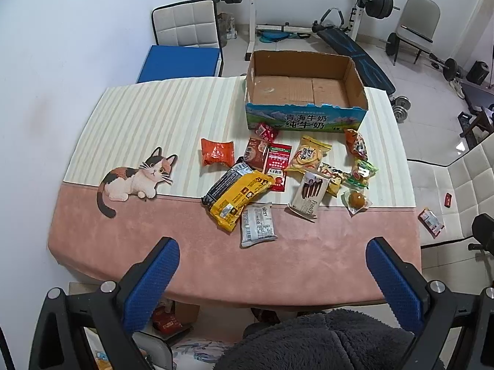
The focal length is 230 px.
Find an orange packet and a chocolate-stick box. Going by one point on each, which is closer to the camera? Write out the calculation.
Orange packet: pixel (216, 152), depth ≈ 58.5 cm
Chocolate-stick box: pixel (308, 195), depth ≈ 52.2 cm
Comparison: 52.2 < 58.5
Closer: chocolate-stick box
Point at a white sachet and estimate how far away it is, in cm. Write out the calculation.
Pixel: (257, 224)
Edge pixels: (241, 228), (272, 221)
Size in the image = √((272 − 241)² + (228 − 221)²) = 32 px
True size ≈ 7.5 cm
Distance from the camera = focal length × true size / size in the image = 230 × 7.5 / 32 = 53.9 cm
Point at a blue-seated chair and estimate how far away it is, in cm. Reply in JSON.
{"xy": [182, 60], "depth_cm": 108.5}
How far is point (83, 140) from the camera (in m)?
0.632
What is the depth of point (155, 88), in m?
0.738
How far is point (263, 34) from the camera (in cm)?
203.1
